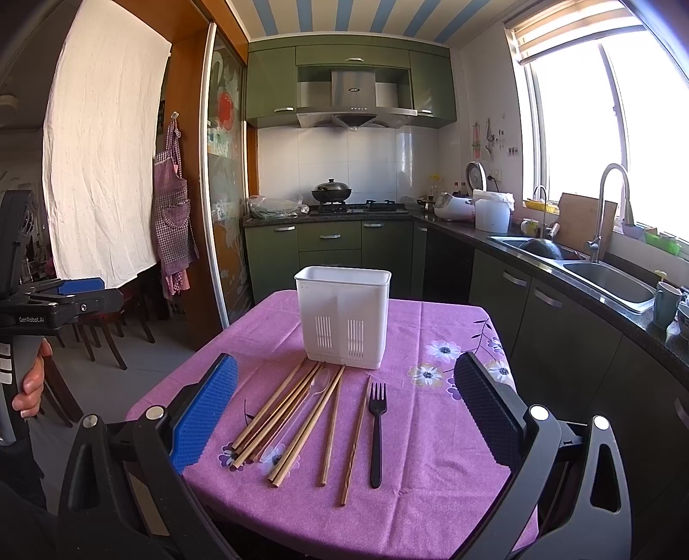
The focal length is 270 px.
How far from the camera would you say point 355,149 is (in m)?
2.214

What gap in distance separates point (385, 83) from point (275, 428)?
2.730 meters

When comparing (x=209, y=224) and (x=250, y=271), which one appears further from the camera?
(x=250, y=271)

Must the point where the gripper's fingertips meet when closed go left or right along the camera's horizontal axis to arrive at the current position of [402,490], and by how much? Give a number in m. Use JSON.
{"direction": "right", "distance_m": 0.065}

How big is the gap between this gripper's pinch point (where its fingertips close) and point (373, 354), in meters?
0.303

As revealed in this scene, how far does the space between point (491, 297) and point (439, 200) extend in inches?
34.41

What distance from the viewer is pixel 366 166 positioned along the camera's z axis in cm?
227.2

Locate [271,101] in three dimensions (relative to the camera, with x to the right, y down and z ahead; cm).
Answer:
(-55.8, -143.8, 167.3)

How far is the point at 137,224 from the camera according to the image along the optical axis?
102.1 cm

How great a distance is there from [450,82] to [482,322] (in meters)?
2.228

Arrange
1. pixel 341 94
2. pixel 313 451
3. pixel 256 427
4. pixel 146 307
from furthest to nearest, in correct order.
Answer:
pixel 146 307 → pixel 341 94 → pixel 256 427 → pixel 313 451

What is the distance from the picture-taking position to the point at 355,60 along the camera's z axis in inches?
62.14

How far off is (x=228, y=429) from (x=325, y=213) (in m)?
1.785

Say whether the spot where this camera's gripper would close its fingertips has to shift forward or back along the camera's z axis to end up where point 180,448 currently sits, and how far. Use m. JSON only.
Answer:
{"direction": "back", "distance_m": 0.068}

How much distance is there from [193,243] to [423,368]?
139.0 centimetres

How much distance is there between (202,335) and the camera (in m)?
1.567

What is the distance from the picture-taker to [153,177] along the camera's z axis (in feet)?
3.668

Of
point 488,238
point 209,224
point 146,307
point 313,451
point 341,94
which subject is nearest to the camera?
point 313,451

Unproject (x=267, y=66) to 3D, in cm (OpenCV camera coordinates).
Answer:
(-60.8, -175.7, 154.4)

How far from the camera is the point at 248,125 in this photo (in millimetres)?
1840

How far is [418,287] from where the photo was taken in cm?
193.7

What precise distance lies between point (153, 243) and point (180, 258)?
18.7 centimetres

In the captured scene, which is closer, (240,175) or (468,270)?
(468,270)

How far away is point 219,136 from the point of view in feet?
4.471

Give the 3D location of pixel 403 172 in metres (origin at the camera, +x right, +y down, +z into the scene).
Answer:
(0.575, -1.057, 2.310)

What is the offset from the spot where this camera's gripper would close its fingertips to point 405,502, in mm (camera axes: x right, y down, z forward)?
(66, 196, 76)

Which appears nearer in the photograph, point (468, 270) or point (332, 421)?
point (332, 421)
